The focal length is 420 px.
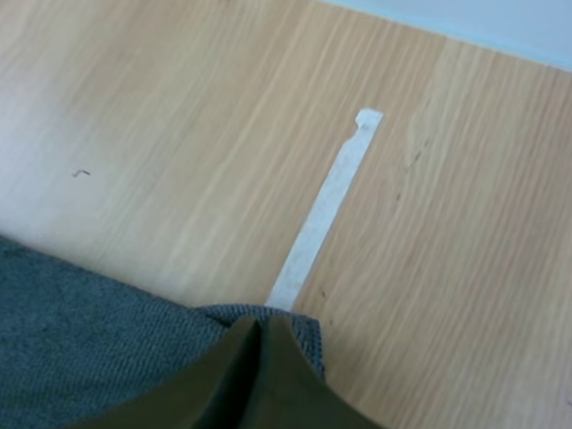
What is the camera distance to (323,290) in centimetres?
18.8

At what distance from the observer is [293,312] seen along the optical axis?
0.188 meters

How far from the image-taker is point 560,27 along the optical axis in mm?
205

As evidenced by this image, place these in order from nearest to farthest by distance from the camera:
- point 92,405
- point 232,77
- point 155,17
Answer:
point 92,405 < point 232,77 < point 155,17

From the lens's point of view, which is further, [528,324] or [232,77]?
[232,77]

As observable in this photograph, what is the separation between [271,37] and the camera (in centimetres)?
23.8

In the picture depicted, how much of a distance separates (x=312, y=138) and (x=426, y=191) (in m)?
0.062

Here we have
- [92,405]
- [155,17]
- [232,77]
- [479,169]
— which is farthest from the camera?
[155,17]

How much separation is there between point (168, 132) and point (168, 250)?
2.58 inches

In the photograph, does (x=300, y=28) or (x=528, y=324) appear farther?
(x=300, y=28)

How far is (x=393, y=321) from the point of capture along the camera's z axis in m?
0.179

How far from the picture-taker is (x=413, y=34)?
0.222 metres

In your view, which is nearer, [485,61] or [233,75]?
[485,61]

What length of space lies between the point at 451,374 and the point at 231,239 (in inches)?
4.50

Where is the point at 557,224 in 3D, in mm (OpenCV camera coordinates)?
(121, 5, 179)

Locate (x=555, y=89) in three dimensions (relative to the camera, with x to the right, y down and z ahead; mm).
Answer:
(133, -62, 199)

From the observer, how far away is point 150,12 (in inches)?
10.18

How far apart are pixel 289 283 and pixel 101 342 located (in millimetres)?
82

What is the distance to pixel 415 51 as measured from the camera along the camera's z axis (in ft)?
0.718

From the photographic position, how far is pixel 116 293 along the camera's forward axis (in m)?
0.181

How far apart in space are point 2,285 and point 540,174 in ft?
0.815

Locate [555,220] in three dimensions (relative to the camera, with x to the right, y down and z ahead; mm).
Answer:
(121, 3, 180)

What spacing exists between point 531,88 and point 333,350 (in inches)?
6.31
